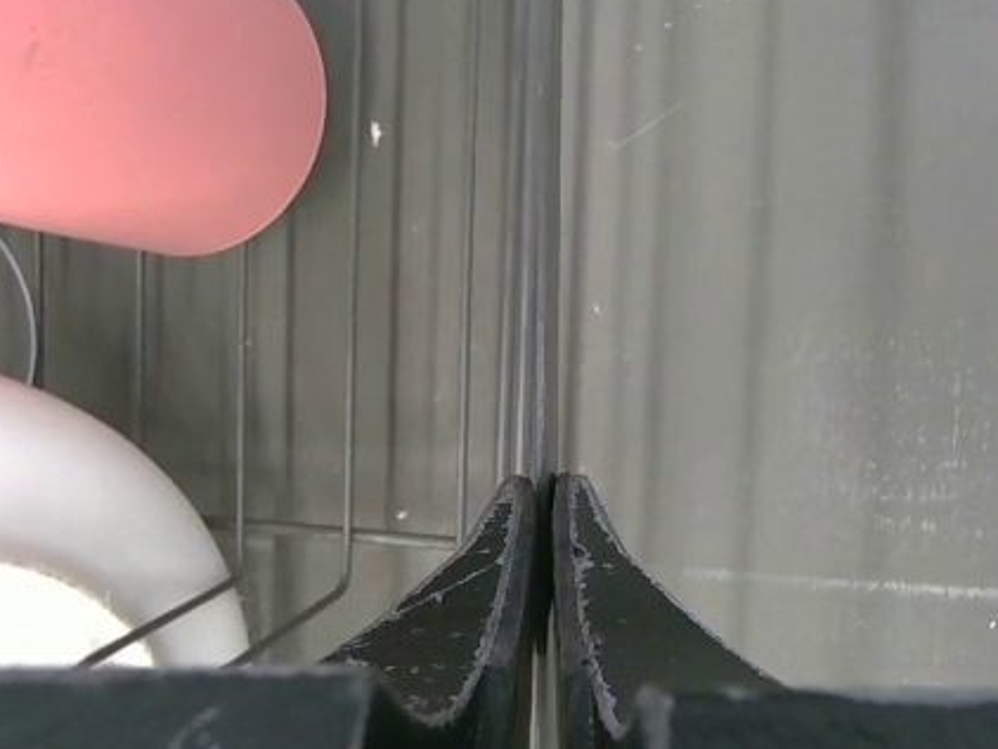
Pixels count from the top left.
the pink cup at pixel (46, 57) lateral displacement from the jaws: 8.3 centimetres left
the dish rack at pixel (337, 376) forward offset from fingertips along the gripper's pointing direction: 8.8 centimetres
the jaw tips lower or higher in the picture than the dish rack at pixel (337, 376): lower
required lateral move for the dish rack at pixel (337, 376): left
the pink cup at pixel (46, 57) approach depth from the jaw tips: 5.8 centimetres
